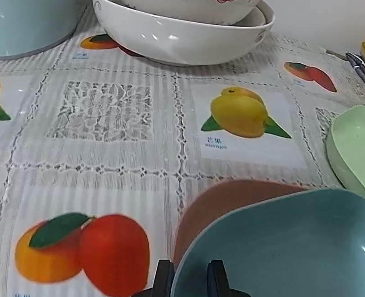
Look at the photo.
Of the two, the teal plate at (308, 269) and the pink-brown plate at (217, 200), the farther is the pink-brown plate.
Looking at the spot at (165, 142) and the spot at (255, 273), the one further back is the spot at (165, 142).
The depth of the spot at (74, 208) is 16.5 cm.
Between the teal plate at (308, 269) and the pink-brown plate at (217, 200), the distance is 6.4 cm.
